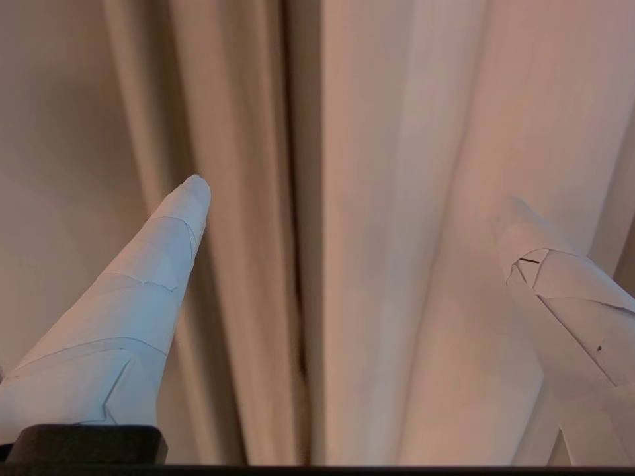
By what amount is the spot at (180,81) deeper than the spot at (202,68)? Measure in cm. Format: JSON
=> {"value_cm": 11.1}
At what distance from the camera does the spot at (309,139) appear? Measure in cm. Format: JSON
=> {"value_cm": 32.2}
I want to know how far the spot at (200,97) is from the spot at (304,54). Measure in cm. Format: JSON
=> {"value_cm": 8.9}
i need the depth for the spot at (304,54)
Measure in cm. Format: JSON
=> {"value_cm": 29.4}
